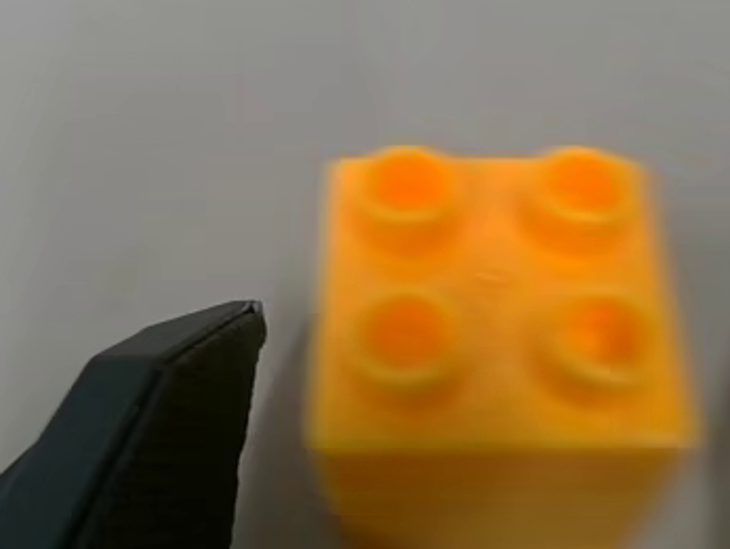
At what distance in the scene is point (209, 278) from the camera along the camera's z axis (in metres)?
0.118

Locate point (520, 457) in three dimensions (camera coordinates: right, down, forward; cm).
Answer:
(1.4, 1.6, 7.2)

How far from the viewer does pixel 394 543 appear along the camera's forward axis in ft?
0.284

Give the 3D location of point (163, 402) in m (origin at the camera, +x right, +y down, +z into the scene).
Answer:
(-0.017, 0.011, 0.075)

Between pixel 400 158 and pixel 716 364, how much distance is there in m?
0.051

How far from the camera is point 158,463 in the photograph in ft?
0.239

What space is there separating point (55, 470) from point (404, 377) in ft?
0.092

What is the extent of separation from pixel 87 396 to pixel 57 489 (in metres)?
0.012

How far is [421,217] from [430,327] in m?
0.012

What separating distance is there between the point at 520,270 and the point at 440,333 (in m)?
0.012

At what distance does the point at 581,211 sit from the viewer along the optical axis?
83mm

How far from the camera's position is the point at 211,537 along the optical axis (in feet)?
0.281

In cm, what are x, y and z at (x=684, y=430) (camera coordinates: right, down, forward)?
(2.8, 1.4, 7.0)

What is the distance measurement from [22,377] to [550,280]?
0.230ft

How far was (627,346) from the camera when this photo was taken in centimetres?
7.5

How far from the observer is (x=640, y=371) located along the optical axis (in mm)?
72

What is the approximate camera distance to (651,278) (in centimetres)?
7.9

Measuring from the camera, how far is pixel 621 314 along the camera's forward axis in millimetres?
76
